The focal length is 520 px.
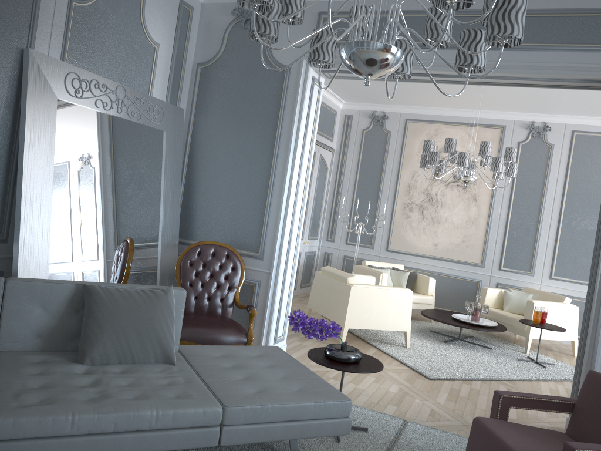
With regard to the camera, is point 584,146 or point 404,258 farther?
point 404,258

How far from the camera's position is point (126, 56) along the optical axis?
3.47m

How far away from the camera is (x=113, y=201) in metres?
3.38

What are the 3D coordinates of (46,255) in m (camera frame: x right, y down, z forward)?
(-1.41, 0.22, 2.89)

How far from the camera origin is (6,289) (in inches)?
87.9

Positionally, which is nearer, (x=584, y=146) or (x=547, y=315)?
(x=547, y=315)

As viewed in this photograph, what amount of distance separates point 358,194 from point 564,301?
9.65 ft

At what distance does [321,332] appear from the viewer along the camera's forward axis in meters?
2.78

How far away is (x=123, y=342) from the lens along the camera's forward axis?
2.27 metres

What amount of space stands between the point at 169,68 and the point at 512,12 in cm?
285

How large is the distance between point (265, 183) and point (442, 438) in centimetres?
206

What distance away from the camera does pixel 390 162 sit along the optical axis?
23.7 feet

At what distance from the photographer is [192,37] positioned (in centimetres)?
409

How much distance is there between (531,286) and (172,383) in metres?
5.51

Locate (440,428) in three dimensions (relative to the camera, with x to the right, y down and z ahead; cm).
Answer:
(82, 125, 306)

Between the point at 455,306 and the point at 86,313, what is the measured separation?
215 inches

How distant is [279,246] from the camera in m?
3.82

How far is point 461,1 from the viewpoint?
56.8 inches

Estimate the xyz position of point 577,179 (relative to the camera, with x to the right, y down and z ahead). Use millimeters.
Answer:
(3374, -450, 6331)

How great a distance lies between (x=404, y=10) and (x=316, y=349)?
231cm

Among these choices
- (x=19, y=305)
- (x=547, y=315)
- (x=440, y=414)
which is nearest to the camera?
(x=19, y=305)

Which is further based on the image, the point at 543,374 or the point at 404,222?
the point at 404,222

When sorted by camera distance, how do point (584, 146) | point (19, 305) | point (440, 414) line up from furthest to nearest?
1. point (584, 146)
2. point (440, 414)
3. point (19, 305)
